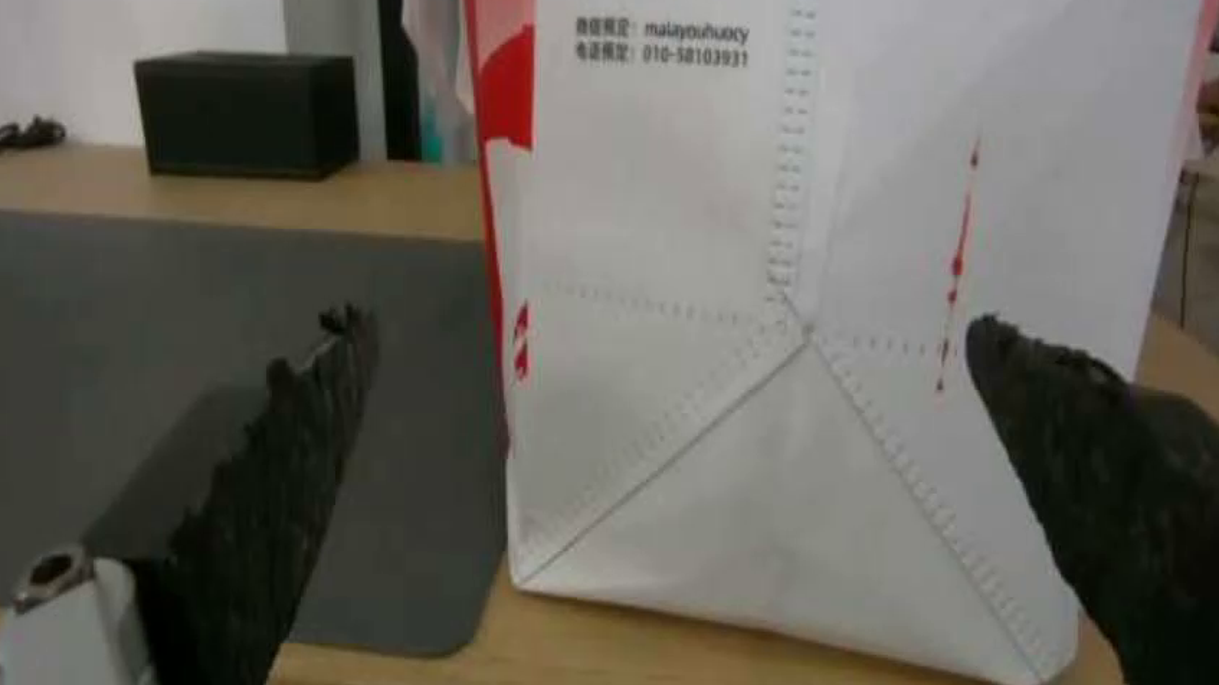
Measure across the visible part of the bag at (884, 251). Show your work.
Actual size ≈ 21.0 cm
Edge pixels: (495, 251), (1157, 251)
Apparent size = 1157 − 495 = 662 px
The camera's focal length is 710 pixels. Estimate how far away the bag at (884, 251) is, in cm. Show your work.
Depth = focal length × actual size ÷ apparent size = 710 × 21.0 ÷ 662 = 22.5 cm
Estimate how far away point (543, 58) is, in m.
0.229
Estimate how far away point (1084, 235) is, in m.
0.201
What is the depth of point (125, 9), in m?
0.871
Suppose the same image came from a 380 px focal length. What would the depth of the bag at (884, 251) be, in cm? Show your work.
Depth = focal length × actual size ÷ apparent size = 380 × 21.0 ÷ 662 = 12.1 cm
